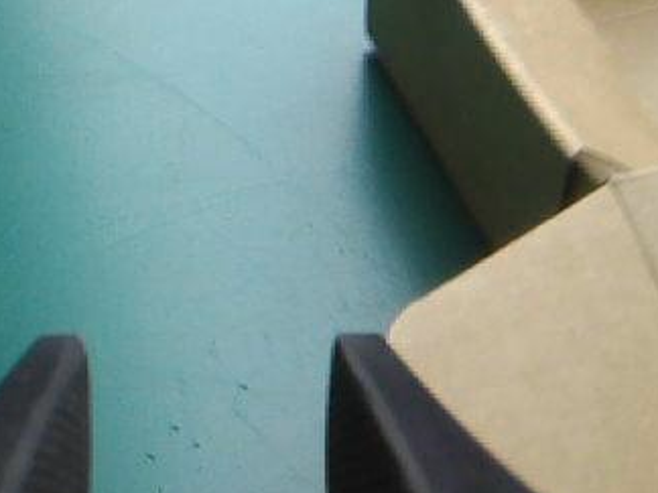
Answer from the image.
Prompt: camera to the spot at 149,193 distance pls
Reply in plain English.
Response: Seen from the camera, the spot at 149,193 lies at a depth of 43.8 centimeters.

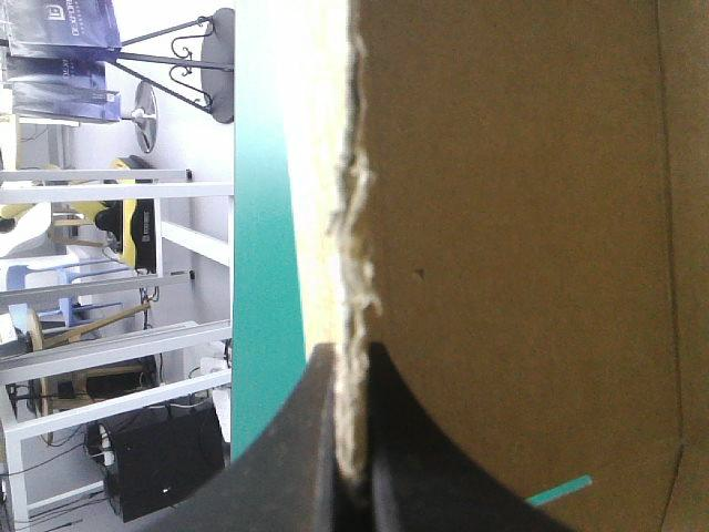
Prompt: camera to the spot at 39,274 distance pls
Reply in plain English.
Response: Seen from the camera, the spot at 39,274 lies at a depth of 359.1 centimeters.

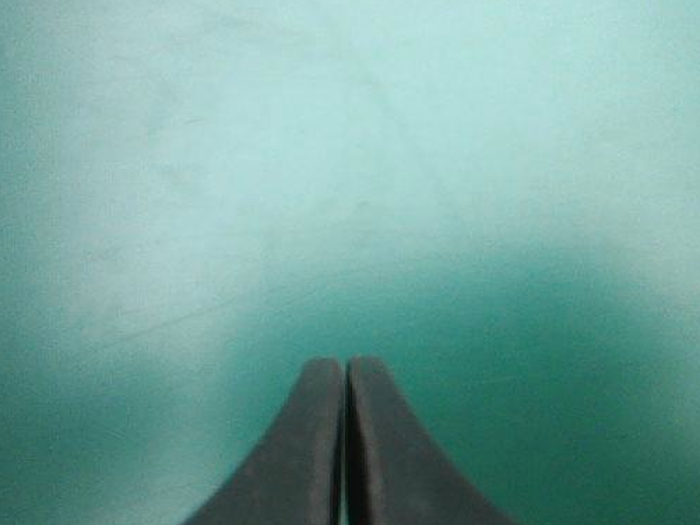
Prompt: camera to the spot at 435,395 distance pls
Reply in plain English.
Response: Seen from the camera, the spot at 435,395 lies at a depth of 28.5 centimeters.

